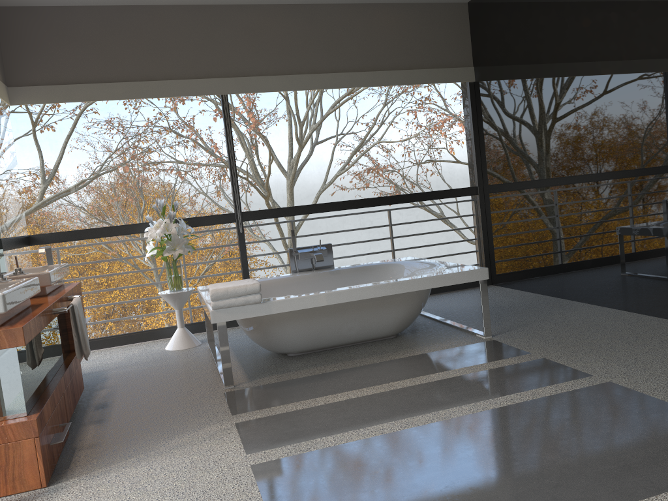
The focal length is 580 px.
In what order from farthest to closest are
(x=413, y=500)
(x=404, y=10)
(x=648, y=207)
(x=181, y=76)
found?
1. (x=404, y=10)
2. (x=181, y=76)
3. (x=648, y=207)
4. (x=413, y=500)

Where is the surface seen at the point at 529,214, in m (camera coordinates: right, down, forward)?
(1.86, -0.28, 5.50)

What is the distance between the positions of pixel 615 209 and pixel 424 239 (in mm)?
3558

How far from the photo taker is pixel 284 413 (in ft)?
10.1

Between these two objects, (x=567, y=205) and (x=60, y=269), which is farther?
(x=567, y=205)

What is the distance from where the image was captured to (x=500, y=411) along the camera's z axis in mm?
2786

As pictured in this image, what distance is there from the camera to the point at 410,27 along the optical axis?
588cm

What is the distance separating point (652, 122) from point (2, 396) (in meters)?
4.23

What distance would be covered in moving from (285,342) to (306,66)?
2.85 meters

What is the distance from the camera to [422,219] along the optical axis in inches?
311

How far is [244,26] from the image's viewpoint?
5404 millimetres

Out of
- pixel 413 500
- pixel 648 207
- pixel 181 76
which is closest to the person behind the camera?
pixel 413 500

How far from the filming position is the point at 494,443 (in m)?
2.45

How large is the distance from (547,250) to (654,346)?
186 cm

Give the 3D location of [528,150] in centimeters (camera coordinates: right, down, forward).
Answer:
(181, -88, 539)

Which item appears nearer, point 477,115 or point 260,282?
point 260,282

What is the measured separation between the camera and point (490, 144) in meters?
5.98

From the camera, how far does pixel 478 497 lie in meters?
2.04

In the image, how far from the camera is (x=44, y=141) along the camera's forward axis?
23.2ft

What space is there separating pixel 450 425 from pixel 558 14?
370cm

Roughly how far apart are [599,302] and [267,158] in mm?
4208

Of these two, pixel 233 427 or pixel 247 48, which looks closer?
pixel 233 427

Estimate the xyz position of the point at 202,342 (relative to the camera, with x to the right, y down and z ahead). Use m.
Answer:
(-1.14, 0.85, 5.02)
